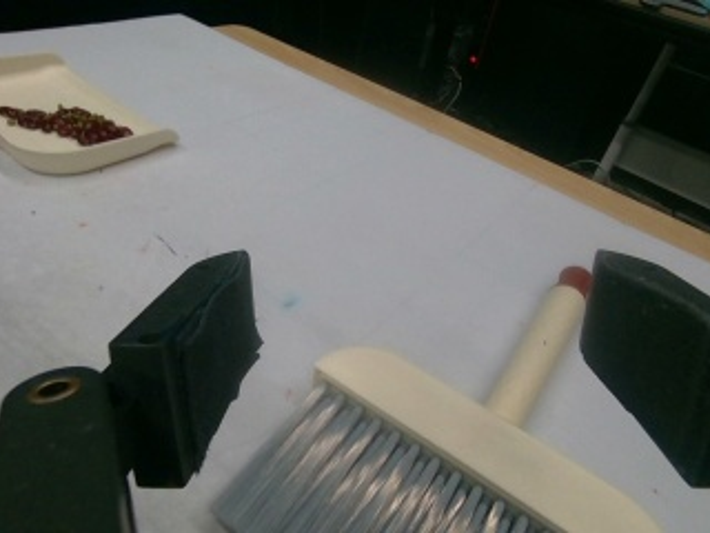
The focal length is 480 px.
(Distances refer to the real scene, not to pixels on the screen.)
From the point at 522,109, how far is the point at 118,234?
1799 millimetres

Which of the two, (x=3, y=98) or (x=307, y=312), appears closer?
(x=307, y=312)

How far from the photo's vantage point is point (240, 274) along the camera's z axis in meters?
0.091

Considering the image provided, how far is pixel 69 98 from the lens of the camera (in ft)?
1.376

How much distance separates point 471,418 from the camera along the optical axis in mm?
203

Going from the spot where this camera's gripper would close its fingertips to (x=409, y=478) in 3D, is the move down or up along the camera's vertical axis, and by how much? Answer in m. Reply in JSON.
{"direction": "down", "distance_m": 0.077}

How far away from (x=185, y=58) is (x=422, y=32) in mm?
1213

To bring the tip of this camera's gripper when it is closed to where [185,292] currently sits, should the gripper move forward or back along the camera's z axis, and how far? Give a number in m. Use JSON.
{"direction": "back", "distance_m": 0.030}

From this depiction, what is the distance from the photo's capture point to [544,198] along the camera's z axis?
15.96 inches

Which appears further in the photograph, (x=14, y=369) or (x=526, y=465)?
(x=14, y=369)

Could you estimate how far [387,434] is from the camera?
202 millimetres

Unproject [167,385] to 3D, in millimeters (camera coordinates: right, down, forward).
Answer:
(-26, 16, 68)

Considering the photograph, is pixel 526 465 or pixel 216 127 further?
pixel 216 127

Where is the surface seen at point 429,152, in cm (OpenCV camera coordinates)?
(6.9, -10.5, 44.1)

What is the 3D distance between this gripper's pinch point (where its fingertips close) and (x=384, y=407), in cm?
10.6

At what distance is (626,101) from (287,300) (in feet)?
5.184

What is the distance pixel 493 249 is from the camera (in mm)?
340

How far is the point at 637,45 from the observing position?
138.3cm

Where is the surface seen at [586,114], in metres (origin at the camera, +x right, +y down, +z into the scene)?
(0.789, -0.517, 1.591)

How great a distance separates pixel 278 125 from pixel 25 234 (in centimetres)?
22.3

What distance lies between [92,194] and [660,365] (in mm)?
338

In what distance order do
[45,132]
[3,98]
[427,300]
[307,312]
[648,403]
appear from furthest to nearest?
1. [3,98]
2. [45,132]
3. [427,300]
4. [307,312]
5. [648,403]

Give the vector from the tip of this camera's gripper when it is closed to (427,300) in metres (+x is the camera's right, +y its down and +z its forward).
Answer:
(0.029, 0.014, 0.179)

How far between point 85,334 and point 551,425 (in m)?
0.233

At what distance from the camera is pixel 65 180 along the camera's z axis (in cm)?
33.0

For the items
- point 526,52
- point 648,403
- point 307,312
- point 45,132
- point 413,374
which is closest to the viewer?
point 648,403

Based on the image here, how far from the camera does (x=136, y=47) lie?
1.731 feet
